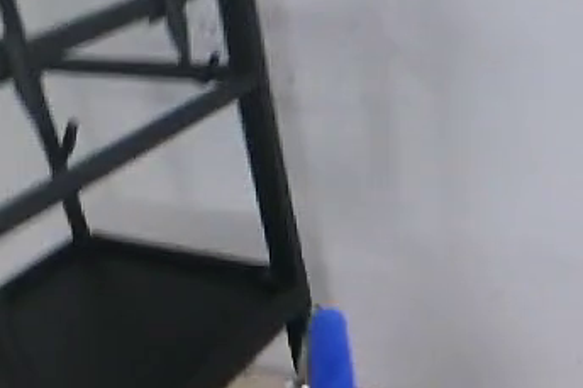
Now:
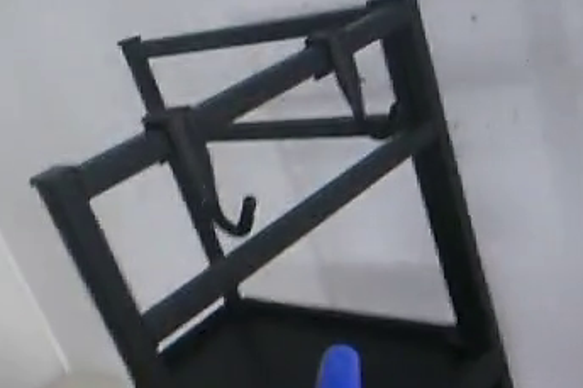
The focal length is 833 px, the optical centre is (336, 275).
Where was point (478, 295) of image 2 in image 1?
[290, 237]
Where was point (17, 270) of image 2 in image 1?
out of view
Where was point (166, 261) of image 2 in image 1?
hidden
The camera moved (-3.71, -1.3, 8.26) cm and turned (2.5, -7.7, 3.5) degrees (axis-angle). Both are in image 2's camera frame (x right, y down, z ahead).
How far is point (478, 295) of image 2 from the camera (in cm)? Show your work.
Match in image 1: (290, 237)
Lens distortion: small
Without the rotation = (290, 237) rotated by (-2.5, 7.7, -3.5) degrees = (401, 273)
Parallax in x = 401 - 478 = -77 px
Pixels from centre = 401 - 336 = 65 px
Depth = (focal length · move right - pixels from centre · move ahead) / parallax = (833 · (-3.71) - 65 · 8.26) / (-77) = (-3090.43 - 536.9) / (-77) = -3627.33 / (-77) = 47.1 cm
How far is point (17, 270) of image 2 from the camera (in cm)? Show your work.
Match in image 1: out of view, so can't triangulate
Estimated depth ≈ 96.8 cm
